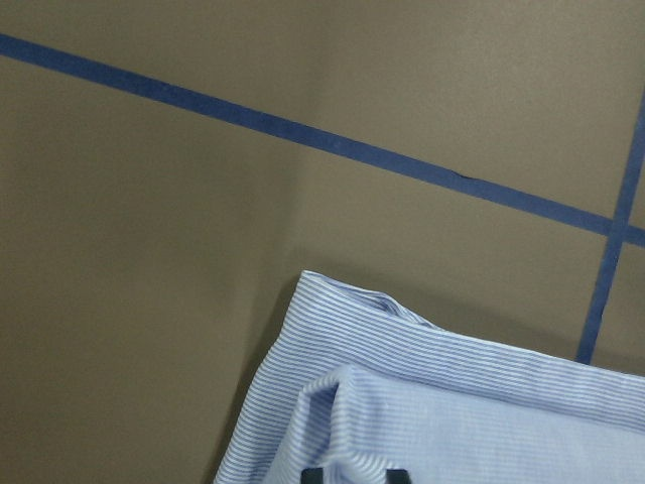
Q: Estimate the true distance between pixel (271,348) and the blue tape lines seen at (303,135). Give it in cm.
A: 10.9
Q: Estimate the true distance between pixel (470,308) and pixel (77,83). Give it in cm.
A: 23.0
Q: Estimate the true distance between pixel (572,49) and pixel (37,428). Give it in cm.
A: 34.1
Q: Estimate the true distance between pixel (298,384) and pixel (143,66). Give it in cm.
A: 17.4
